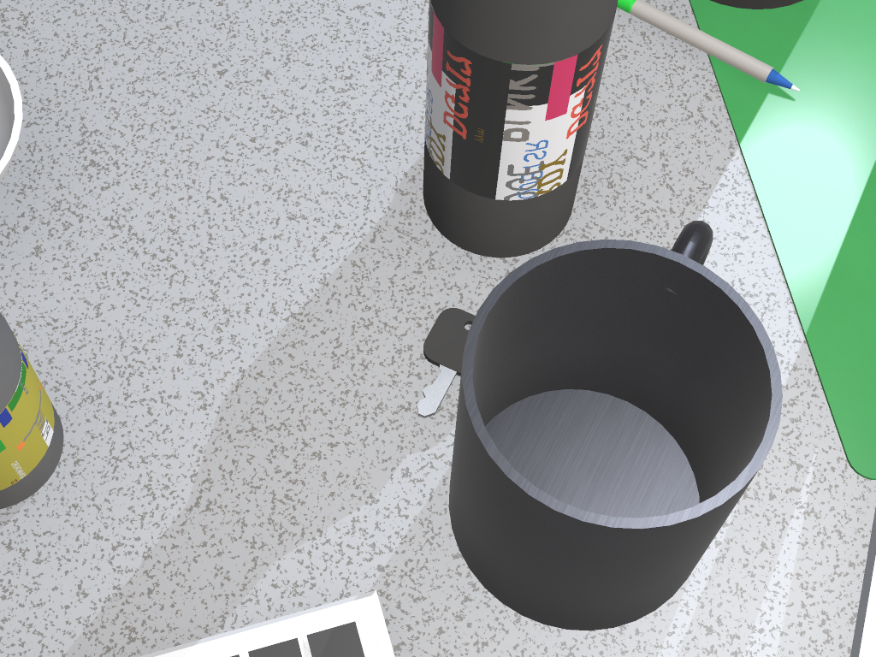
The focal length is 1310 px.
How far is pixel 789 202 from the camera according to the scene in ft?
1.703

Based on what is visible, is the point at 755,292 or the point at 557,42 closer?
the point at 557,42

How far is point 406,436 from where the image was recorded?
468mm

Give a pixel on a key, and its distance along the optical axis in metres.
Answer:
(444, 356), 0.481 metres

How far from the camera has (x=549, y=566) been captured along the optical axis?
15.27 inches

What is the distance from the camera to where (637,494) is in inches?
17.97

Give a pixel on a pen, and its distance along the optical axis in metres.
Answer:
(705, 42), 0.548 metres

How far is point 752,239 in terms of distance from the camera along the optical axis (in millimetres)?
512

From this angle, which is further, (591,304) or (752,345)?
(591,304)

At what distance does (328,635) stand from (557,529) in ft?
0.321

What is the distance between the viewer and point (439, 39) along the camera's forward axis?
1.369ft

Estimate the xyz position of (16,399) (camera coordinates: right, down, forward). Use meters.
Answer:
(-0.132, 0.022, 0.410)

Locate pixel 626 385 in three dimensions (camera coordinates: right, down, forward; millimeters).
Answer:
(67, 20, 463)

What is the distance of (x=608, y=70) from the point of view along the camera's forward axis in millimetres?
549

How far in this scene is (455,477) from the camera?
41.8 cm

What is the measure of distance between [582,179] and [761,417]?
0.174 meters

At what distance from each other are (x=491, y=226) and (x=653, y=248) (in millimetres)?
107

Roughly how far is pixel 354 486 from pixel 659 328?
0.121m

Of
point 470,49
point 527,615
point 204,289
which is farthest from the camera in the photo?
point 204,289
